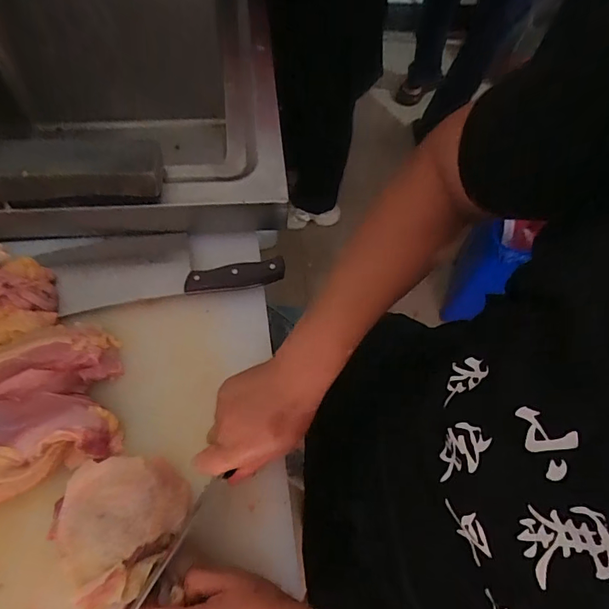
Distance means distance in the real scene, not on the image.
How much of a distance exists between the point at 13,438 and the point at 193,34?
837mm

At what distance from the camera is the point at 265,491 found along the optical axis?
0.44 m

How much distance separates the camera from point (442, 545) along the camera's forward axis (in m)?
0.31

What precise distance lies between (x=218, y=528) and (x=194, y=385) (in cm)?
17.6

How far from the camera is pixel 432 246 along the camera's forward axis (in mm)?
420

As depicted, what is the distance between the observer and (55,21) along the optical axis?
0.95 metres

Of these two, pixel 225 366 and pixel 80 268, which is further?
pixel 80 268

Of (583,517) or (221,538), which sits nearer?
(583,517)

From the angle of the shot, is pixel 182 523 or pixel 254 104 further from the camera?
pixel 254 104

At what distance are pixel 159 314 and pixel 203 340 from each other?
0.06 m

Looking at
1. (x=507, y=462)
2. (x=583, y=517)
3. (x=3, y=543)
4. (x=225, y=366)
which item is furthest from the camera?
(x=225, y=366)

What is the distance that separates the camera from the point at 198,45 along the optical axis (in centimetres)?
92.6

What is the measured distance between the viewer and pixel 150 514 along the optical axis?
0.38 meters

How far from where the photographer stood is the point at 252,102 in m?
0.66

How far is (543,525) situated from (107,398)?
1.457 feet

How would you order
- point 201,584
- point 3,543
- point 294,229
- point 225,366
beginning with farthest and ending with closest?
point 294,229 → point 225,366 → point 3,543 → point 201,584

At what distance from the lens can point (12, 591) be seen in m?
0.37

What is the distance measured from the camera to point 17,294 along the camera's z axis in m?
0.49

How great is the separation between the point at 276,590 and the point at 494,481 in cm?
22.3

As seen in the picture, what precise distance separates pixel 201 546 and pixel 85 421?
6.87 inches

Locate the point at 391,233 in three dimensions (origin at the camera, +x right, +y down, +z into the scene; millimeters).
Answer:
(81, -64, 423)

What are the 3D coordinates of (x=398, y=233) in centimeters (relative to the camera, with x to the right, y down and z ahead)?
(8.7, -6.5, 42.2)

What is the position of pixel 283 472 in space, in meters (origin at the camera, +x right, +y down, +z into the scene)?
(-0.023, 0.179, 0.442)
